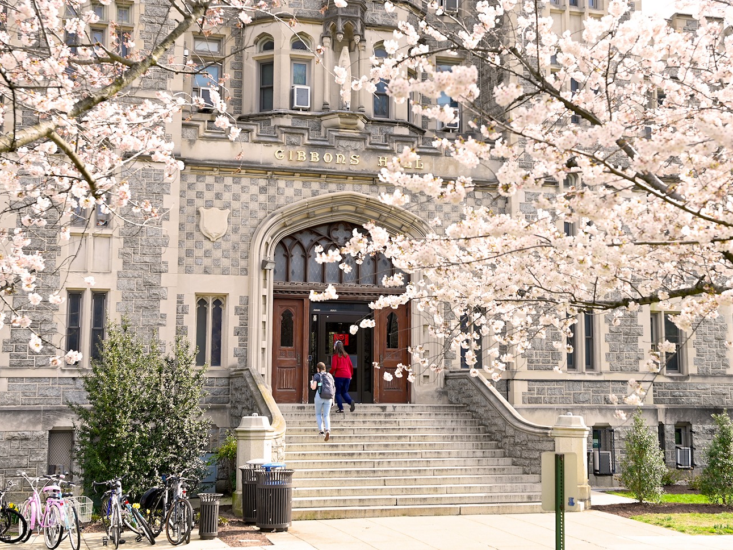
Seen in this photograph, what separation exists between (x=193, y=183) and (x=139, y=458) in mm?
6877

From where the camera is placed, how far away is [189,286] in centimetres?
1846

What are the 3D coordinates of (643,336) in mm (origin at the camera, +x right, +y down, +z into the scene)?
(6549, 1443, 20998)

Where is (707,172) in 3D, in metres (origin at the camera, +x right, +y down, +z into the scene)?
(3.36, -1.01, 8.74)

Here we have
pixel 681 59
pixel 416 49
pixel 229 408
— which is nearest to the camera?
pixel 416 49

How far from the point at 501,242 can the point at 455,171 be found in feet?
30.9

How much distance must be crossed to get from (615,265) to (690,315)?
245cm

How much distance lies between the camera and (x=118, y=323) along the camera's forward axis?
17.7 m

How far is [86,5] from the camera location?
61.3 ft

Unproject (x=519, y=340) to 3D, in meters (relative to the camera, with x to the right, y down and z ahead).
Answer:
(2.12, 0.91, 12.38)

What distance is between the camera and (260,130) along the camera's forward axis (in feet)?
65.8

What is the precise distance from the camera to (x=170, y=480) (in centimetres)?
1296

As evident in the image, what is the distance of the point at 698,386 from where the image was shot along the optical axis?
71.3 ft

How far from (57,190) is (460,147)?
526 cm

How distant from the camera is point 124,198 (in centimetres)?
1062

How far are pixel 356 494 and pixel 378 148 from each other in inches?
308

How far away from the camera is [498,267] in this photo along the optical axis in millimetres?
12535

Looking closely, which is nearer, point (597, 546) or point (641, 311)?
point (597, 546)

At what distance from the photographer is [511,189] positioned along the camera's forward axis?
26.4 feet

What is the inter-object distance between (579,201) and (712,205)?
7.84ft

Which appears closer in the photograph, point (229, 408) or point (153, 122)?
point (153, 122)

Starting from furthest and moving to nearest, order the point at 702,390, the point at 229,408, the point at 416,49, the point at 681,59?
the point at 702,390, the point at 229,408, the point at 681,59, the point at 416,49
